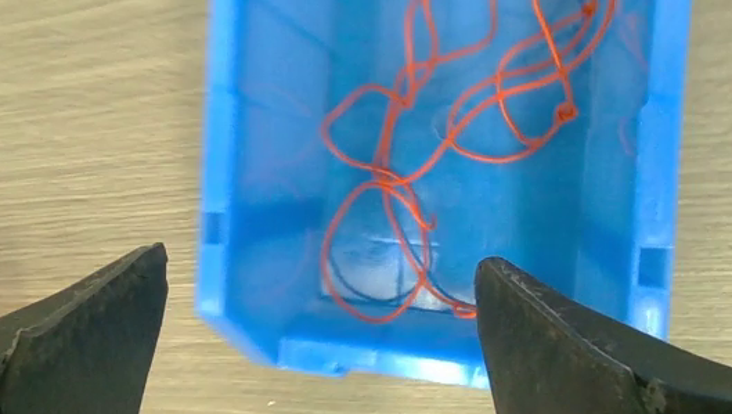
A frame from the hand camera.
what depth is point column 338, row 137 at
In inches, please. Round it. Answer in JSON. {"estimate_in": 12}
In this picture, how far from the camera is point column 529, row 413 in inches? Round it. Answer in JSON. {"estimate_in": 4}
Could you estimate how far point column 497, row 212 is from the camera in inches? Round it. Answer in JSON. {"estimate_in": 12}
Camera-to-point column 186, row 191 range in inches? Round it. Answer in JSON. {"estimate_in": 13}
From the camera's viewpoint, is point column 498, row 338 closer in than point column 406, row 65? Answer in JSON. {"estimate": true}
